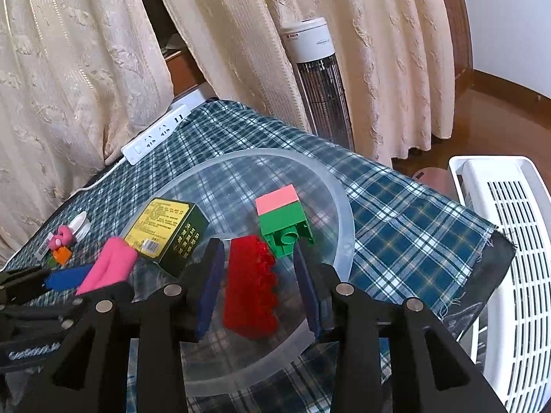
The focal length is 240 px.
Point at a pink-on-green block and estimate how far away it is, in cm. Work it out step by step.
Position in the image: (285, 196)
Endpoints: (256, 206), (296, 192)
Apparent size = √((296 - 256)² + (206 - 192)²) = 42 px
Actual size ≈ 3.0 cm
Distance from the camera = focal length · actual size / apparent size = 240 · 3.0 / 42 = 17.1 cm
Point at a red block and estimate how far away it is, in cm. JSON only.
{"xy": [251, 300], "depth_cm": 12.2}
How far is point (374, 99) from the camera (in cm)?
72.1
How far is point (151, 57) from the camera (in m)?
0.412
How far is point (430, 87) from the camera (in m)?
0.902
